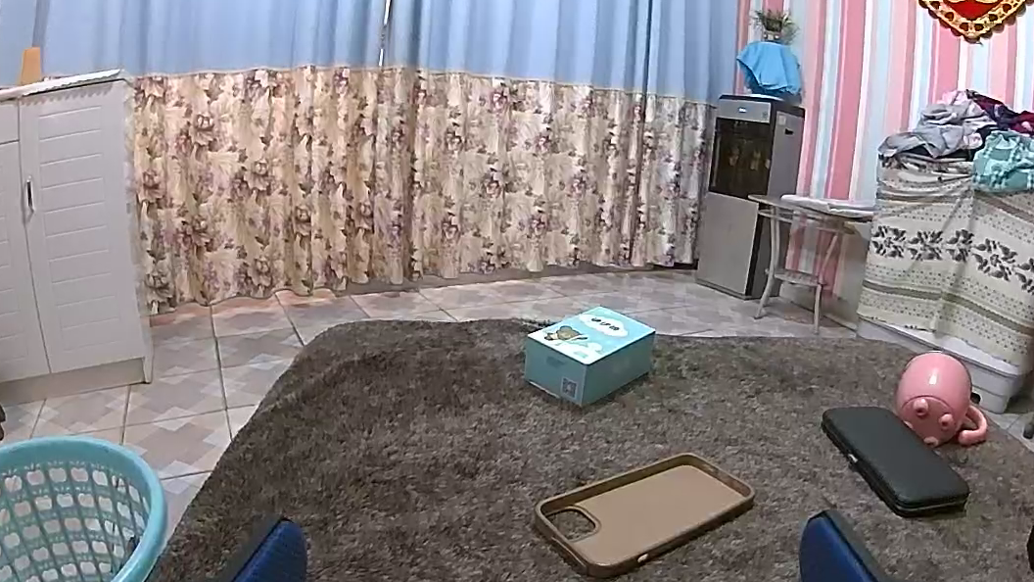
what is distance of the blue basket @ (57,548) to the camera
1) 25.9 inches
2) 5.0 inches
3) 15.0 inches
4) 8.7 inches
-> 3
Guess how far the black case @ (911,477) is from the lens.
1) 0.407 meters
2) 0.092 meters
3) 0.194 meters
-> 1
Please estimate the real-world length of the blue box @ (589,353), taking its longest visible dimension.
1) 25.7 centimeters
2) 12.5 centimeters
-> 2
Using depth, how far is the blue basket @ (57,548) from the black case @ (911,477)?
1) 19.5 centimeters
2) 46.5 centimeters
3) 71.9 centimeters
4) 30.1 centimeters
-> 3
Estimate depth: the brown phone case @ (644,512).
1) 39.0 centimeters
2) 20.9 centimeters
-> 1
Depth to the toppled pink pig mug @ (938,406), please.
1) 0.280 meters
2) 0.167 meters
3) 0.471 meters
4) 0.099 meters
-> 3
